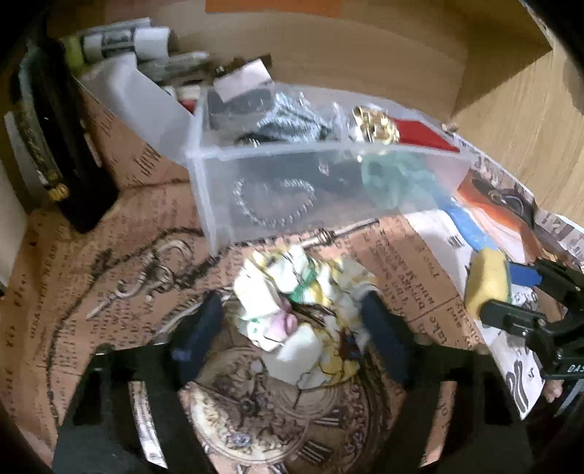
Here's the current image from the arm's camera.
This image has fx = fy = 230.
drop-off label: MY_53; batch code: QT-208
**Is the spot at x=450, y=360 nearer to the camera than the crumpled cloth at x=307, y=314, or the other way round? Answer in a sentence.**
The spot at x=450, y=360 is closer.

**How far do you reckon the spot at x=379, y=136 is from the spot at x=176, y=301? No need to be exact. Answer in a sentence.**
That's roughly 0.19 meters.

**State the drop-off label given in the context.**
The drop-off label is MY_53.

**Now find how far the crumpled cloth at x=307, y=314 is from the spot at x=218, y=401. No need to be exact. Tell me briefly.**
Looks like 0.07 meters.

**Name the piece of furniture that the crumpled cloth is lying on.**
A patterned table

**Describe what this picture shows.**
A crumpled multicoloured cloth lies on a brown and white patterned table in front of a clear plastic bin full of assorted items, with dark gripper fingers at the bottom of the view.

**How far off is the spot at x=218, y=401 from whoever took this picture? No need to be exact. Tell me briefly.**
0.08 meters or so.

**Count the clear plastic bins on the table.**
One

